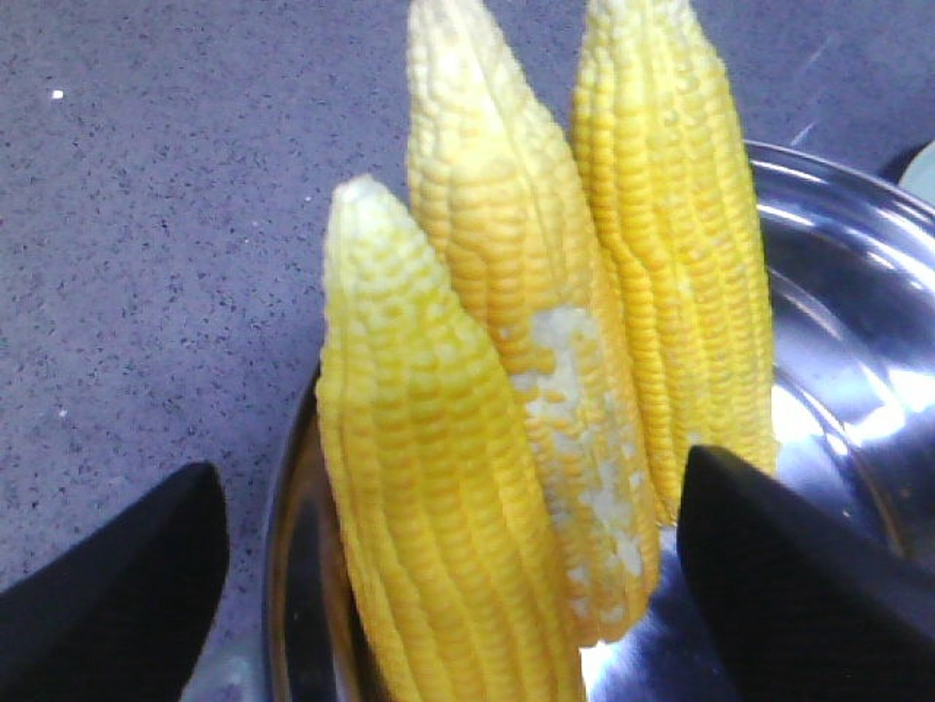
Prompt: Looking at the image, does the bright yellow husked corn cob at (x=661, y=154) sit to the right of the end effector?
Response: Yes

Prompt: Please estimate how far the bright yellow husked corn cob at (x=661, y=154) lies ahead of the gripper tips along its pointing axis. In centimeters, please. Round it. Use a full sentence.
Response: For the fingertips to be even with the bright yellow husked corn cob at (x=661, y=154), the arm must advance 7 cm.

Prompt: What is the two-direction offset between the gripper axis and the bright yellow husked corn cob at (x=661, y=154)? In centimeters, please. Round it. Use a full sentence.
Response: Aligning the claw with the bright yellow husked corn cob at (x=661, y=154) in the end effector's frame takes 5 cm to the right and 5 cm up.

